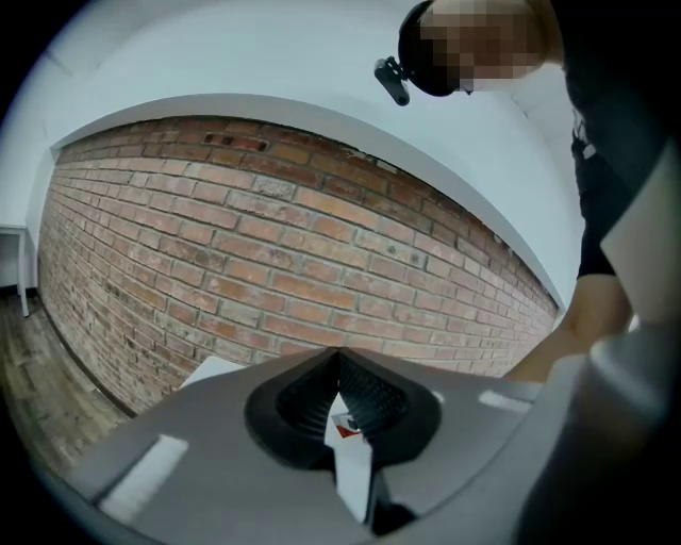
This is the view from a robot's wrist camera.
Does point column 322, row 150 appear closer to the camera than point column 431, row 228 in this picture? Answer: yes
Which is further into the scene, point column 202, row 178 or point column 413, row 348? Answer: point column 413, row 348
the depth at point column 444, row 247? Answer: 18.3 in
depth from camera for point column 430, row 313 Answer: 18.5 in
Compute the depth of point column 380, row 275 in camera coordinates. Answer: 16.9 in
